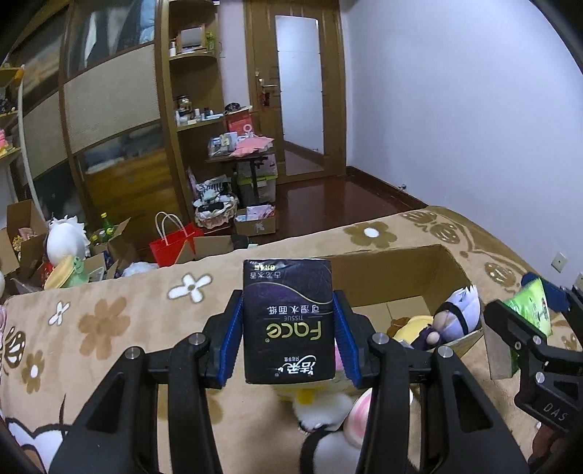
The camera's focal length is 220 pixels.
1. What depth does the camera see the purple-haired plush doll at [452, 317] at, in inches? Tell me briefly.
It's about 6.6 inches away.
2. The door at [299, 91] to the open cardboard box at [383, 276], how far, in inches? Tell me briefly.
Just about 78.6 inches.
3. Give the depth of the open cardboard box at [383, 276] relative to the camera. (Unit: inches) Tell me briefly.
Depth: 11.6 inches.
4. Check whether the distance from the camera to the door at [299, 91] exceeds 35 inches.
Yep
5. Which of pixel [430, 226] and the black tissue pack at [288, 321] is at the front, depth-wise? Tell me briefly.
Should be the black tissue pack at [288, 321].
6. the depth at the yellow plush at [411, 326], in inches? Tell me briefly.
It's 9.5 inches away.
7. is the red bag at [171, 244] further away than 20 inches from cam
Yep
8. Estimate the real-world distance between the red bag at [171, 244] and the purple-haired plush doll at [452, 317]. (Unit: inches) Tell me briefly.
Somewhere around 35.6 inches.
